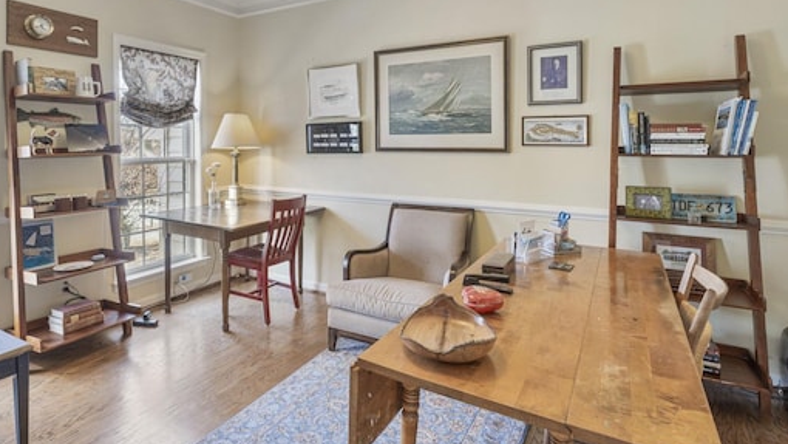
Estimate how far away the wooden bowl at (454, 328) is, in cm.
125.4
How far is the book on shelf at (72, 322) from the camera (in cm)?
291.4
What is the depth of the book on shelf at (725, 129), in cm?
237.9
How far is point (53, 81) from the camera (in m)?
2.861
